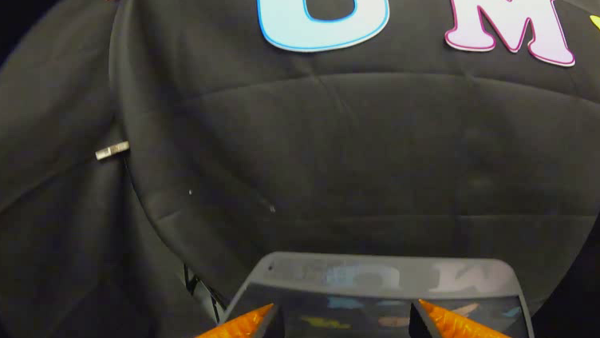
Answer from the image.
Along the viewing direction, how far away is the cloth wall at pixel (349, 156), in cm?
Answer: I'd estimate 56.0 centimeters.
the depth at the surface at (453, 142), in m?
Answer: It's roughly 0.486 meters from the lens.
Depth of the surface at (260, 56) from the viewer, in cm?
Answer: About 52.3 centimeters from the camera.
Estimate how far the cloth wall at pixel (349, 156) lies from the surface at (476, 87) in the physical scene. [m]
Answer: About 0.329 meters, straight-line.
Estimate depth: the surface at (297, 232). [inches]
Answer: 26.6 inches, roughly.
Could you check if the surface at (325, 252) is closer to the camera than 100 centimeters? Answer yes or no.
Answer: Yes.
